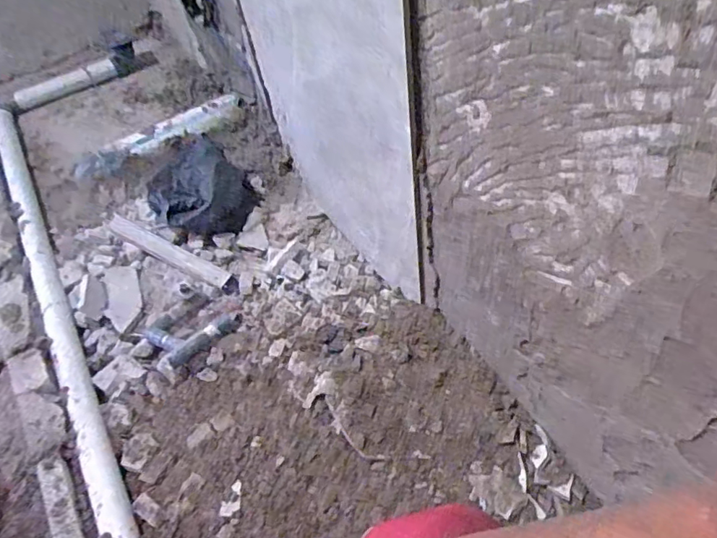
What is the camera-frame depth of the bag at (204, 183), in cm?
119.6
